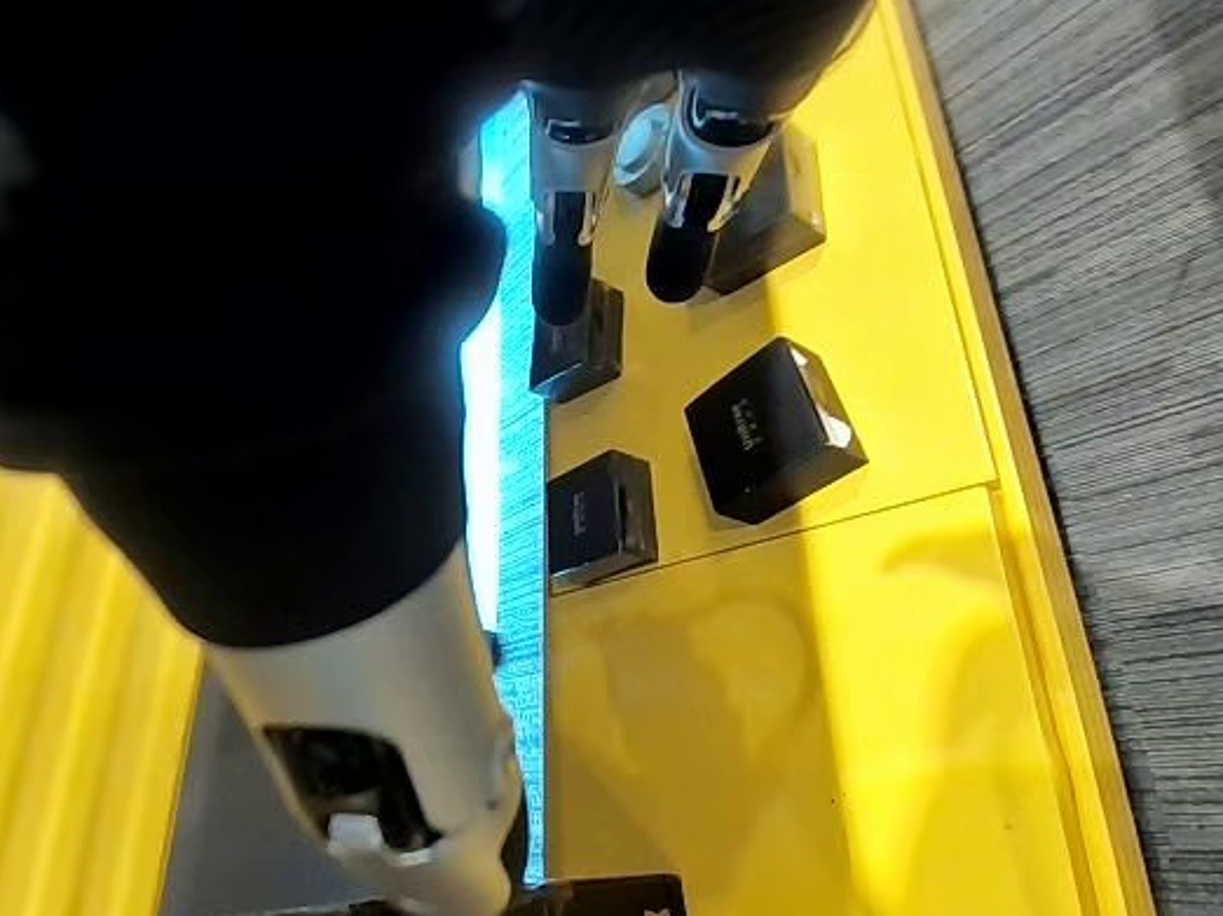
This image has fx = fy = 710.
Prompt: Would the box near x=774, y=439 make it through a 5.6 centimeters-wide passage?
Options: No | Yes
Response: No

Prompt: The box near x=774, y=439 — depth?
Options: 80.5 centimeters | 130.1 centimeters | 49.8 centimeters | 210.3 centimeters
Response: 49.8 centimeters

